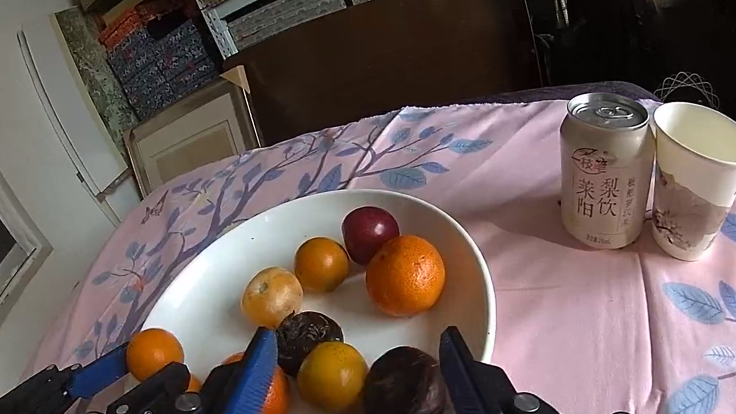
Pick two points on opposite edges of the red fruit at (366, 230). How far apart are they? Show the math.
True size: about 3.7 cm
Endpoints: (346, 249), (387, 212)
Size in the image = sqrt((387 - 346)^2 + (249 - 212)^2) = 55 px
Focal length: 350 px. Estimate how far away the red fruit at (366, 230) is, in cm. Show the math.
Distance = focal length * true size / size in the image = 350 * 3.7 / 55 = 23.5 cm
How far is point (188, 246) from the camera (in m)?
0.38
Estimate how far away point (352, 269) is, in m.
0.26
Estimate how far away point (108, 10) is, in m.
0.98
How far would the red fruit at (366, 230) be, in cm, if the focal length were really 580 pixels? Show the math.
Distance = focal length * true size / size in the image = 580 * 3.7 / 55 = 39.0 cm
